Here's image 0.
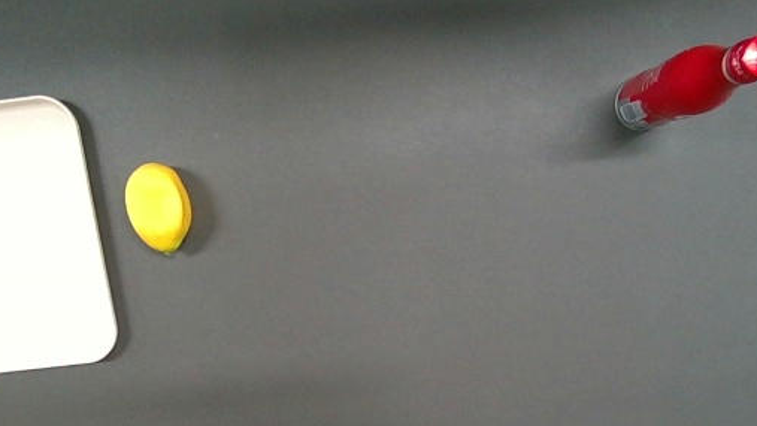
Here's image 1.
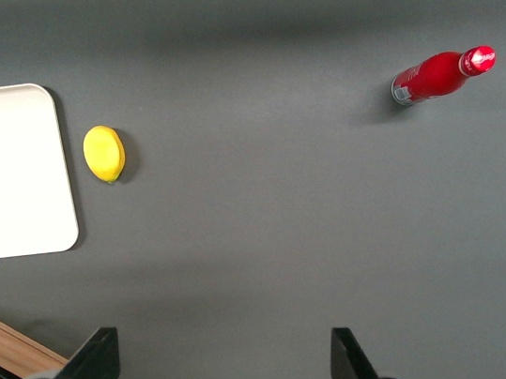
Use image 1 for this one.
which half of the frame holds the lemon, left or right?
left

